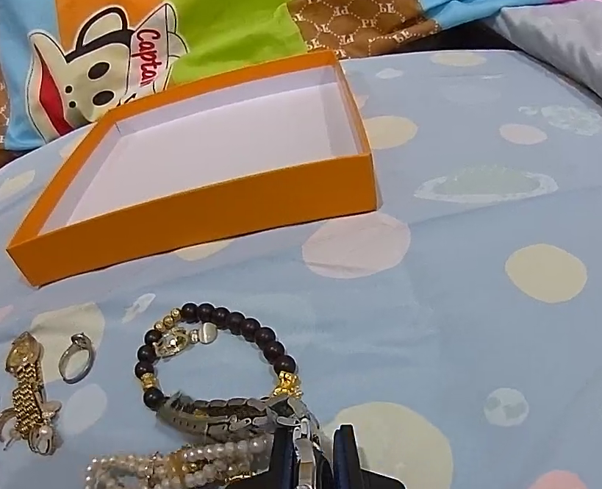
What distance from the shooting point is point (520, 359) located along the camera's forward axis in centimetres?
14.0

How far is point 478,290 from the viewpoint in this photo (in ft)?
0.552

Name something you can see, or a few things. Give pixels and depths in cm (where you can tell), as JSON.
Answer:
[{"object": "silver watch", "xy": [309, 477], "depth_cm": 9.8}, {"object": "pearl bracelet", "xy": [159, 473]}, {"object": "black bead bracelet", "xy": [214, 352]}, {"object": "empty orange box", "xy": [195, 220], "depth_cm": 22.2}]

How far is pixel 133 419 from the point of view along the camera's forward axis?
0.156m

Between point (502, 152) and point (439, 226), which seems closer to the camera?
point (439, 226)

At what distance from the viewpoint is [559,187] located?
0.688 feet

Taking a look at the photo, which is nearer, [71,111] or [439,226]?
[439,226]

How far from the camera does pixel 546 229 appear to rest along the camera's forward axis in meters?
0.188

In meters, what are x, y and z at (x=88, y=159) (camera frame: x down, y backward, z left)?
(-0.074, -0.334, 0.168)

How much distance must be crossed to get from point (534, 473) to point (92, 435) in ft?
0.524

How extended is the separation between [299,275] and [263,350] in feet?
0.141

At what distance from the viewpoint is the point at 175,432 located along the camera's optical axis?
5.83 inches

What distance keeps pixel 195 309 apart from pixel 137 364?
0.034 meters

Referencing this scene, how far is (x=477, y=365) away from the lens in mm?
143

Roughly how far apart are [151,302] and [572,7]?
0.501 m

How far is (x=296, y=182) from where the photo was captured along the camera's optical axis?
211 millimetres

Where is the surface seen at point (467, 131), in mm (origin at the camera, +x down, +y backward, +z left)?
(-75, -272, -104)

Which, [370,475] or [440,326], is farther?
[440,326]
